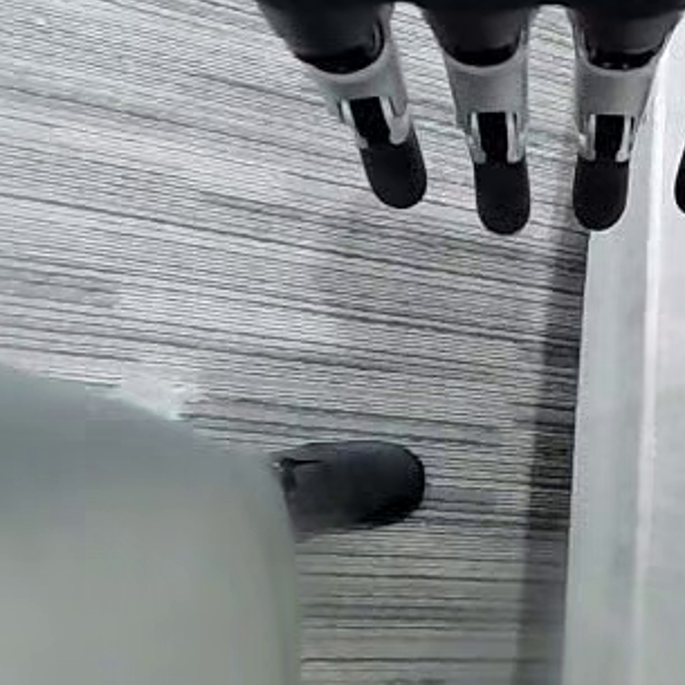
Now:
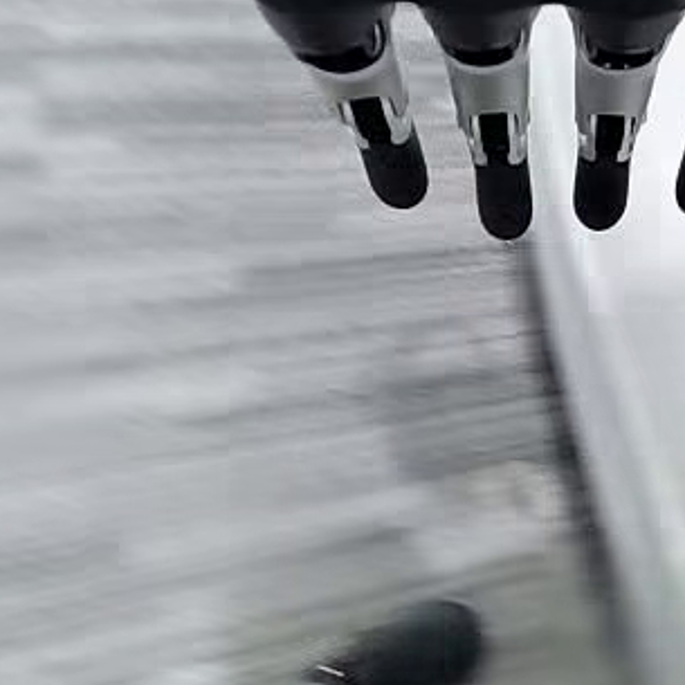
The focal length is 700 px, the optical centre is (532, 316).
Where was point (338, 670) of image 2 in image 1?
[285, 467]
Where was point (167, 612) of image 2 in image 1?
[142, 365]
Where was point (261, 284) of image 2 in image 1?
[313, 89]
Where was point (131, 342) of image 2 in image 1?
[173, 103]
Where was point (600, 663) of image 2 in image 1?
[523, 541]
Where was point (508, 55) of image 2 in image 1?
on the gripper
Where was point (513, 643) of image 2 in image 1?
[450, 497]
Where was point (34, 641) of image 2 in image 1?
[12, 350]
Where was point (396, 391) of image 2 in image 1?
[412, 237]
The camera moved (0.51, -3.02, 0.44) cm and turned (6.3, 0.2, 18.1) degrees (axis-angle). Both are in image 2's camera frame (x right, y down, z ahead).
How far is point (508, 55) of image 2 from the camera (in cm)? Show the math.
Match in image 1: it moves with the camera, so can't triangulate
Estimated depth ≈ 13.8 cm
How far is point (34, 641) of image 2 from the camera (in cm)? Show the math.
Match in image 1: (12, 350)
Lens distortion: small
Corrected for the turn = (12, 350) rotated by (-6.3, -0.2, -18.1) degrees = (45, 593)
Disparity in y = 593 − 641 = -48 px
Pixels from centre = 593 − 316 = 277 px
Depth = (focal length × move down − pixels from centre × move ahead) / disparity = (700 × (-3.02) − 277 × 0.44) / (-48) = (-2114 − 121.88) / (-48) = -2235.88 / (-48) = 46.6 cm
